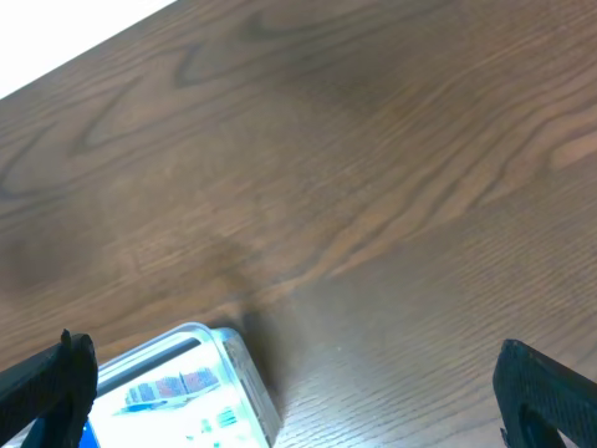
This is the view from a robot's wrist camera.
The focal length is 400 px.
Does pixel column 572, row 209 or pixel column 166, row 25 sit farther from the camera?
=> pixel column 166, row 25
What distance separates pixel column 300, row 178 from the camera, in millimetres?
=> 396 millimeters
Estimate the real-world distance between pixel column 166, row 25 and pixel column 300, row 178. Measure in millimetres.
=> 237 millimeters
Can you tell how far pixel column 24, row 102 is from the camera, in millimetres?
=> 459 millimeters
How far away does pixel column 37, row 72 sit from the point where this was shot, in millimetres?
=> 452 millimeters
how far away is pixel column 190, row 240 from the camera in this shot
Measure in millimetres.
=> 404 millimeters
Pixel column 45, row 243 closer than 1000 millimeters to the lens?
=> yes
